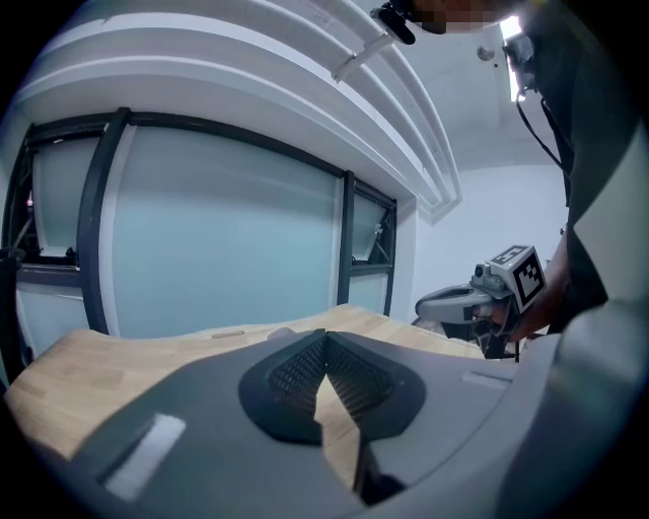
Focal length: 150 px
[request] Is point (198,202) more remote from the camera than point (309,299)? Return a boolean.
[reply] false
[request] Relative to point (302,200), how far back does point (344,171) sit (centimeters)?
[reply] 17.7 cm
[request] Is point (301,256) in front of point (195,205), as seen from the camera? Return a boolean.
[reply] false
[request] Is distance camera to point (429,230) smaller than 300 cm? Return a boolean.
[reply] true
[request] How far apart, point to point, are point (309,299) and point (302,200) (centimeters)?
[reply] 81.0 cm
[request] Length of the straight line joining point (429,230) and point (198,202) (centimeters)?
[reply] 284.8 cm
